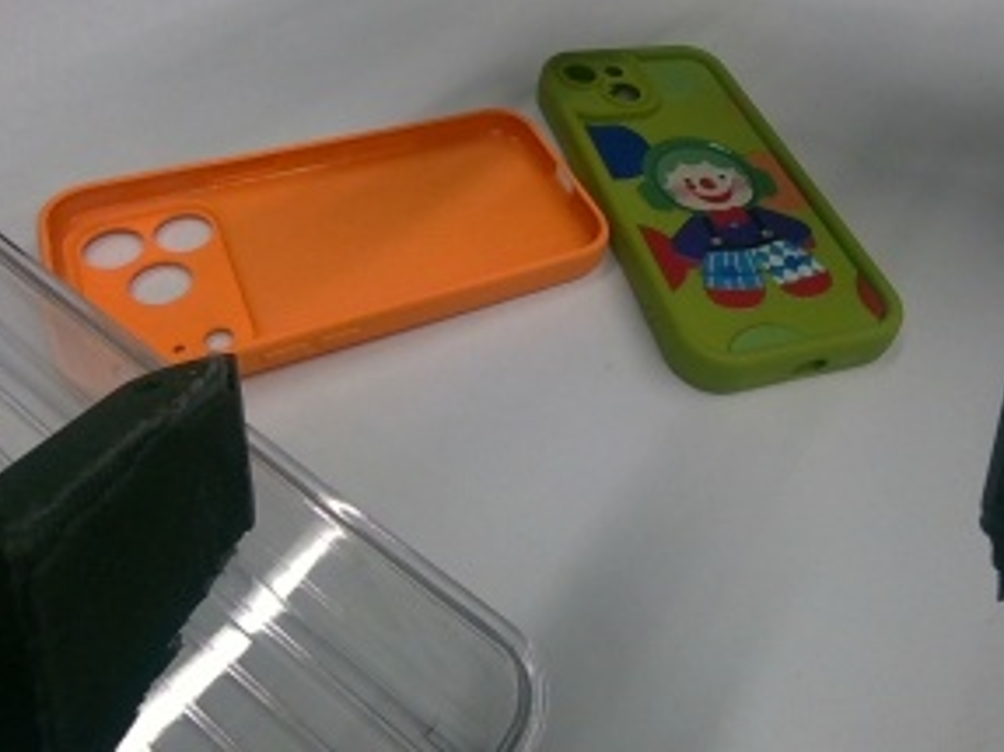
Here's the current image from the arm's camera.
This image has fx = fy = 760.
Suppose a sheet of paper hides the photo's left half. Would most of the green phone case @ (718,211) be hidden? no
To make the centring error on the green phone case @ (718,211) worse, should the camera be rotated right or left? left
